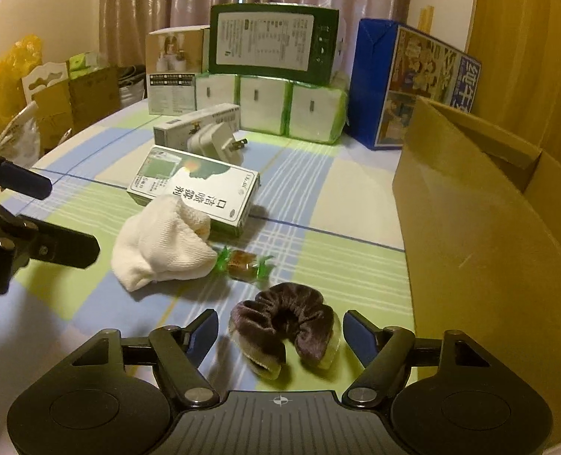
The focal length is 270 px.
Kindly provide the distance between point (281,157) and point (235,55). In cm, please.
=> They're about 19.2 cm apart.
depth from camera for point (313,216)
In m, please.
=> Close to 0.283 m.
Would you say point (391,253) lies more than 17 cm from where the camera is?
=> Yes
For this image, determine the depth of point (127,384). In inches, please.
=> I'd say 2.0 in.
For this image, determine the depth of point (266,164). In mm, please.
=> The depth is 362 mm.
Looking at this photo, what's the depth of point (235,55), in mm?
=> 381 mm.
